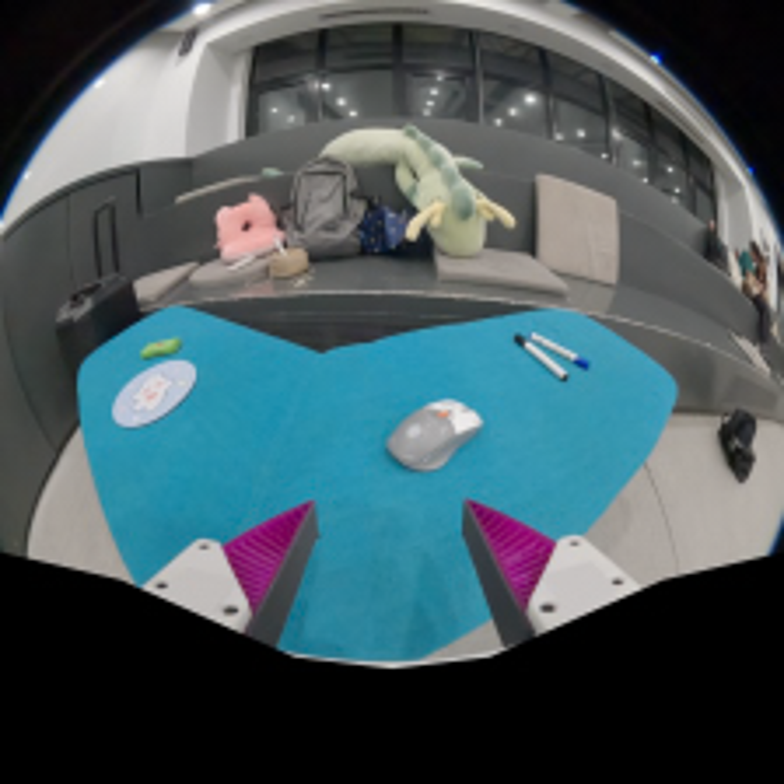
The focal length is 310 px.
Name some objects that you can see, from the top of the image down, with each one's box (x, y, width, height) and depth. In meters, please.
green dragon plush toy: [322, 126, 192, 130]; 0.884 m
gray backpack: [280, 158, 88, 101]; 1.033 m
gray cushion: [536, 175, 84, 109]; 1.048 m
pink plush pillow: [217, 192, 67, 70]; 1.114 m
dark blue bag: [357, 200, 73, 56]; 1.076 m
black bag: [392, 228, 42, 31]; 1.213 m
gray cushion: [434, 248, 133, 46]; 0.958 m
gray cushion: [189, 256, 81, 34]; 0.958 m
gray cushion: [133, 262, 67, 46]; 0.925 m
green object: [140, 340, 42, 20]; 0.528 m
round light blue coaster: [112, 360, 84, 67]; 0.443 m
gray computer mouse: [388, 399, 95, 73]; 0.342 m

